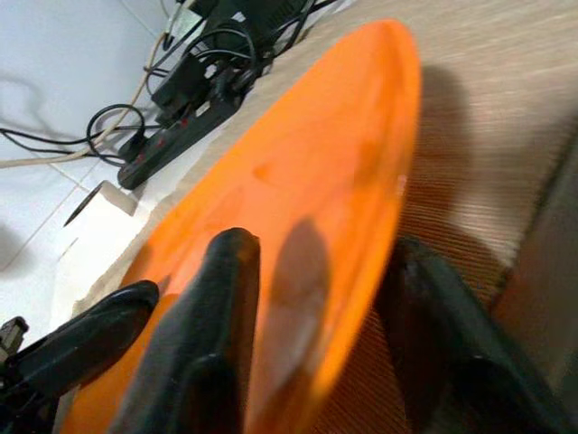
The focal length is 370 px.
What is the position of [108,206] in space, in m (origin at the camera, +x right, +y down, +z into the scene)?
(-0.212, -0.004, 0.437)

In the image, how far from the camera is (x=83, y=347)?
18.1 cm

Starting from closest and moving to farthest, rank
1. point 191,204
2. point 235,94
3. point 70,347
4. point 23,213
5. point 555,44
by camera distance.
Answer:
point 555,44 < point 70,347 < point 191,204 < point 235,94 < point 23,213

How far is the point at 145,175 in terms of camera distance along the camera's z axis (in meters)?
0.52

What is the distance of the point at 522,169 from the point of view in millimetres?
102

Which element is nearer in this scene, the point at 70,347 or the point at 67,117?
the point at 70,347

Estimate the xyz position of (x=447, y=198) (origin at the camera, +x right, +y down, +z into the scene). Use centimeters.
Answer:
(5.1, -0.4, 11.3)

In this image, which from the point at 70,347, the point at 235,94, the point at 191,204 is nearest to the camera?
the point at 70,347

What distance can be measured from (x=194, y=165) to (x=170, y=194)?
39mm

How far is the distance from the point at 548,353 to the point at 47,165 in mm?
678

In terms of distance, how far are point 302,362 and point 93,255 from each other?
1.411 ft

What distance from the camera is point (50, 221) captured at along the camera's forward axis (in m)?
0.59

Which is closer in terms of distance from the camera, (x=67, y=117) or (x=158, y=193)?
(x=158, y=193)

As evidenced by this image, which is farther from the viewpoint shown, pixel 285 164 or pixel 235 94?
pixel 235 94

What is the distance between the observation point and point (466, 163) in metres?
0.12

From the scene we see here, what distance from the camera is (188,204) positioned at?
269 millimetres

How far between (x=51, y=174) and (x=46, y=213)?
64 millimetres

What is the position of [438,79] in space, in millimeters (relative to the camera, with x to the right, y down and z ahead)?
(68, -58, 160)

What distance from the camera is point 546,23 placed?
0.13 m

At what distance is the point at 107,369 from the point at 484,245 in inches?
7.42

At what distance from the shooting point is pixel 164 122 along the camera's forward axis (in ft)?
1.54

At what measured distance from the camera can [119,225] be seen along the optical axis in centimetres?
43.9
